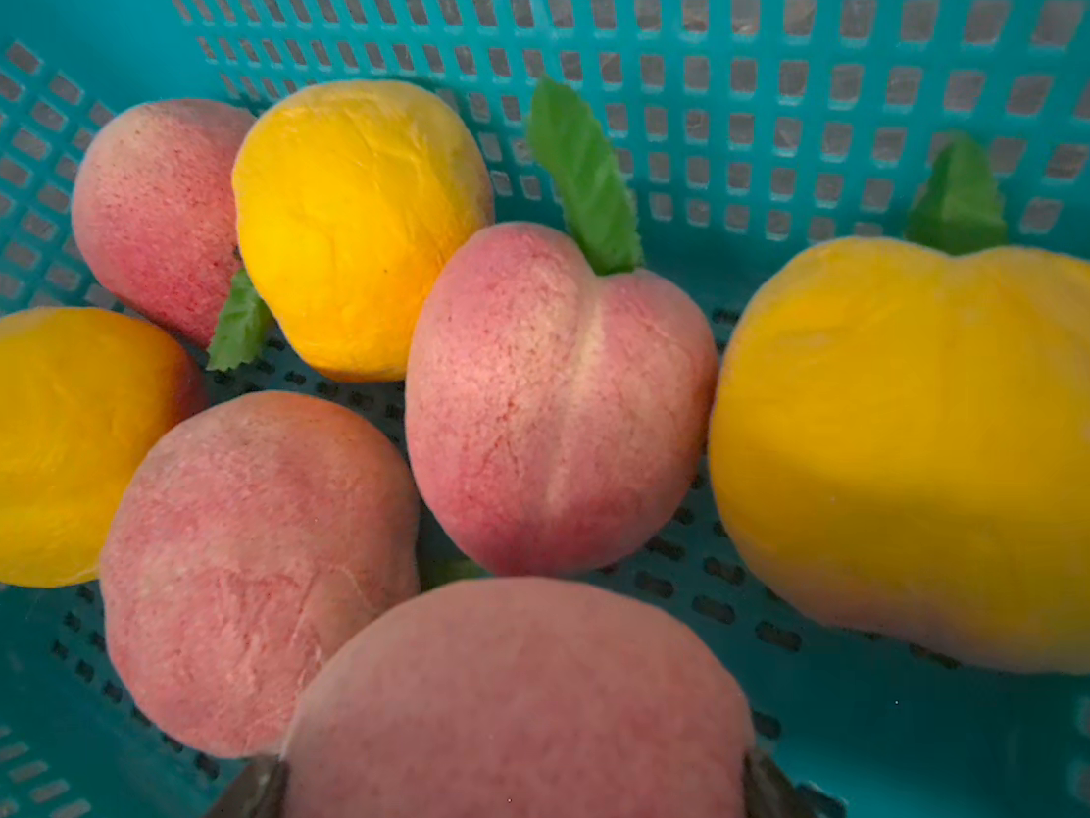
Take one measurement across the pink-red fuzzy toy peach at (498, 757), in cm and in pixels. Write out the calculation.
Actual size: about 6.1 cm
Edge pixels: (286, 757), (743, 757)
Size in the image = 743 - 286 = 457 px
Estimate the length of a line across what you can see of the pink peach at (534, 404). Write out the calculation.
Actual size: about 6.4 cm
Edge pixels: (411, 351), (693, 474)
Size in the image = sqrt((693 - 411)^2 + (474 - 351)^2) = 308 px
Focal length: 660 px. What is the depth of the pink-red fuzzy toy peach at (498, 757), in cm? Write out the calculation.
Distance = focal length * actual size / size in the image = 660 * 6.1 / 457 = 8.8 cm
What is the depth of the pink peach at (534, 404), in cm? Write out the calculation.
Distance = focal length * actual size / size in the image = 660 * 6.4 / 308 = 13.7 cm
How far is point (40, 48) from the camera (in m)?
0.21
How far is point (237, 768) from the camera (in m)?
0.19
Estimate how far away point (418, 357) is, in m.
0.14
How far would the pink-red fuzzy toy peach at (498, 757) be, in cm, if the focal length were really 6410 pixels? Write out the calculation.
Distance = focal length * actual size / size in the image = 6410 * 6.1 / 457 = 85.6 cm
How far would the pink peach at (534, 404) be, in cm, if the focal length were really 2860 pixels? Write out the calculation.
Distance = focal length * actual size / size in the image = 2860 * 6.4 / 308 = 59.4 cm
